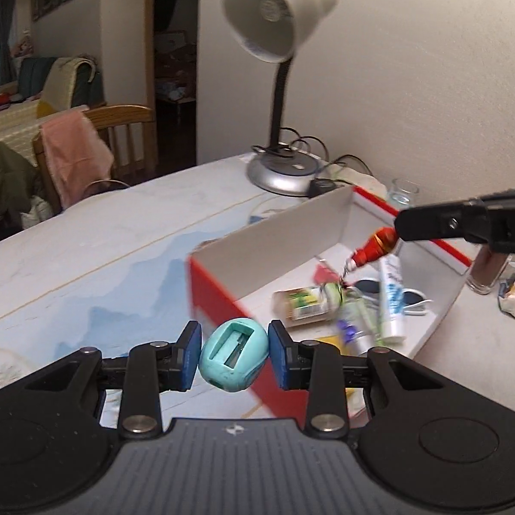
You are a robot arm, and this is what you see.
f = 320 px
Let's figure out how wide the teal pencil sharpener is.

2.6 centimetres

Estimate the true distance between the desk lamp seen at (271, 15) and the teal pencil sharpener seen at (236, 352).

45.1 centimetres

